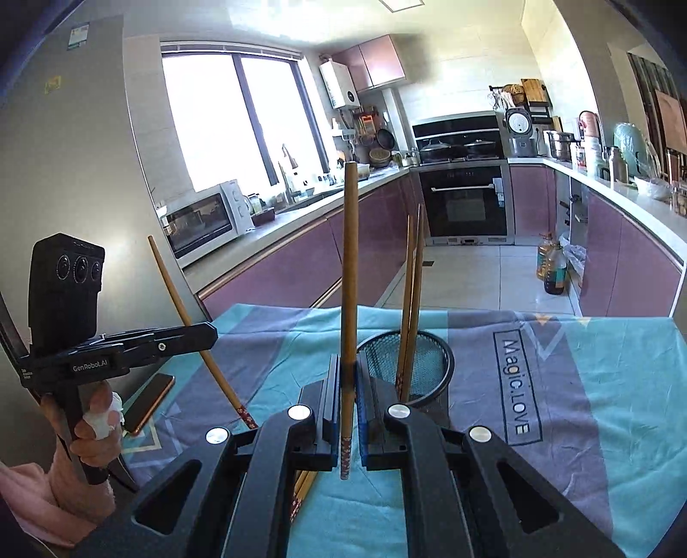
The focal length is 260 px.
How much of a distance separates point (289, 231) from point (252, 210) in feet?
2.199

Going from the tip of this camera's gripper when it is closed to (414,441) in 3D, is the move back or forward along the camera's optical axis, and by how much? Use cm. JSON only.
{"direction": "back", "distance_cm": 6.3}

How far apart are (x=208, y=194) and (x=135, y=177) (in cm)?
46.7

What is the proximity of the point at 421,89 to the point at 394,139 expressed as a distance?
0.683 metres

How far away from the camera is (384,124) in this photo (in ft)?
7.996

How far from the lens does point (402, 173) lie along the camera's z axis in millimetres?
2014

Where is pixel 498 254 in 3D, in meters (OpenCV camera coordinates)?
(1.318, -0.367, 1.971)

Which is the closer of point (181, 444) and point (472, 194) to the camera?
point (181, 444)

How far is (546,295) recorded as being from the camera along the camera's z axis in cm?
136.3

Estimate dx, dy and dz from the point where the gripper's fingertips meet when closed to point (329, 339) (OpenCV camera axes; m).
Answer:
(-0.025, 0.028, 0.273)

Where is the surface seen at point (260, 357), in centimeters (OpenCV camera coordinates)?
(-13.9, 10.0, 41.3)

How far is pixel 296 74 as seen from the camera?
1.809 metres

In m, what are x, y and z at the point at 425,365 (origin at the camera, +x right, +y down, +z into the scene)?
(0.069, 0.058, 0.212)

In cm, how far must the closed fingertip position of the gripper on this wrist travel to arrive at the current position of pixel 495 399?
20.4

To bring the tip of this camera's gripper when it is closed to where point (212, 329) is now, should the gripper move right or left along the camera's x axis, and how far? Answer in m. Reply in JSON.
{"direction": "left", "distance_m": 0.098}

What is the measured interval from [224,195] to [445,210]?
6.380 feet

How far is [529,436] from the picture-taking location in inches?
7.08

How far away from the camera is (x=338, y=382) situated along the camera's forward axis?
0.334 ft

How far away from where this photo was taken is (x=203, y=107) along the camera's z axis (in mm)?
1186

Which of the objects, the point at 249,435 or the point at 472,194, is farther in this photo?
the point at 472,194

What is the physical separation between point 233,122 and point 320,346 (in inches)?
70.70

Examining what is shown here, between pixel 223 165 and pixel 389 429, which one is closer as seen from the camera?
pixel 389 429

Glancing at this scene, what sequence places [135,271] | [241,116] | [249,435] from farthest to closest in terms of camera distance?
1. [241,116]
2. [135,271]
3. [249,435]

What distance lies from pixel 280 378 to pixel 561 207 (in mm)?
2086

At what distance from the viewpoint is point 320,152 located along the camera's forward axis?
88.00 inches

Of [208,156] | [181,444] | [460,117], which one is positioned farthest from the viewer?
[460,117]

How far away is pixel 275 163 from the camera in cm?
176.4
